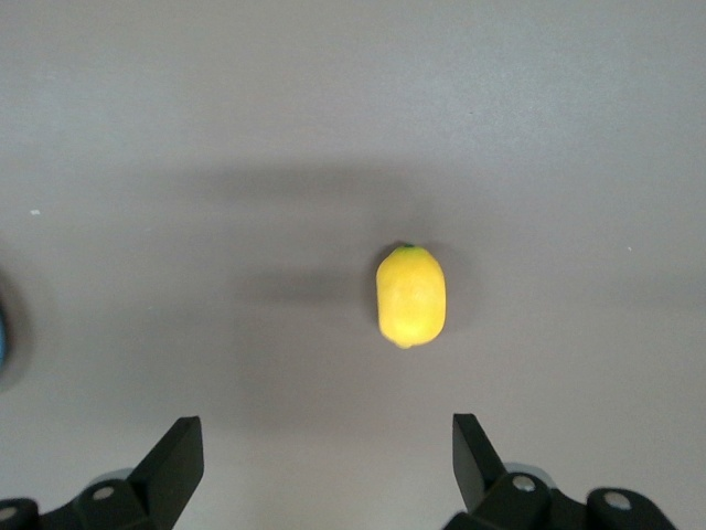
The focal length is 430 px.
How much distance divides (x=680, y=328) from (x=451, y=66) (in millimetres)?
309

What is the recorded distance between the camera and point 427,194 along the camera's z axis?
0.376m

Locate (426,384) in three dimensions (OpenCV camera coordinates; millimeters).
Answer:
(71, 119, 429)

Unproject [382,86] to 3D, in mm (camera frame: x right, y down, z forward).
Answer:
(22, -150, 354)

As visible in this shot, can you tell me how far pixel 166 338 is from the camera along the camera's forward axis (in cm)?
44.9

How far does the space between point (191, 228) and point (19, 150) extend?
0.598 ft

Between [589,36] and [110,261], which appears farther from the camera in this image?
[110,261]

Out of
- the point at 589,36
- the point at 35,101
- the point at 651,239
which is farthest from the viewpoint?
the point at 35,101

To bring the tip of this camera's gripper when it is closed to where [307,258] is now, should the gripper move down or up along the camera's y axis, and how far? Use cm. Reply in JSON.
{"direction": "up", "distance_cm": 6.7}

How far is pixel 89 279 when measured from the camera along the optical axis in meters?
0.439

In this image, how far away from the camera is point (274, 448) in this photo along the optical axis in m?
0.473

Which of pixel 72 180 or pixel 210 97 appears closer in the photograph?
pixel 210 97

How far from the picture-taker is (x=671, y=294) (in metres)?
0.375

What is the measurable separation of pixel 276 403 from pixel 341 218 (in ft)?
0.702

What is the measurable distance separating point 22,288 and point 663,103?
2.065ft

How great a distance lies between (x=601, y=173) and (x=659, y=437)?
270mm

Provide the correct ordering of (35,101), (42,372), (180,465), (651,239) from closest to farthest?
(180,465)
(651,239)
(35,101)
(42,372)

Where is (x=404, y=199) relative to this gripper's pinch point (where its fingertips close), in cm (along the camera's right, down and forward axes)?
(5.4, -12.0, 21.6)

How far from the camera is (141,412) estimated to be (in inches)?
18.91

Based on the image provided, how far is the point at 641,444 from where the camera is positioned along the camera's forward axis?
1.379ft

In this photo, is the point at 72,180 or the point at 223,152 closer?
the point at 223,152

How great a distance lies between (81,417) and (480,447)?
1.733ft

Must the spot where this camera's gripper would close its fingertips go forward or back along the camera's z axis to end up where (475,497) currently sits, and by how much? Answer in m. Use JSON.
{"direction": "back", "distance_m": 0.044}

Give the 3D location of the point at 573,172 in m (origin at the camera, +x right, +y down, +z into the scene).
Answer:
(0.182, -0.079, 0.356)

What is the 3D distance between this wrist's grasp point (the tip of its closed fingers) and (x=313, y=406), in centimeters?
30.3

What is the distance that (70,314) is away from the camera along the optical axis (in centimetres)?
45.4

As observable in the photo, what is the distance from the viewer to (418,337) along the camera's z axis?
1.187 feet
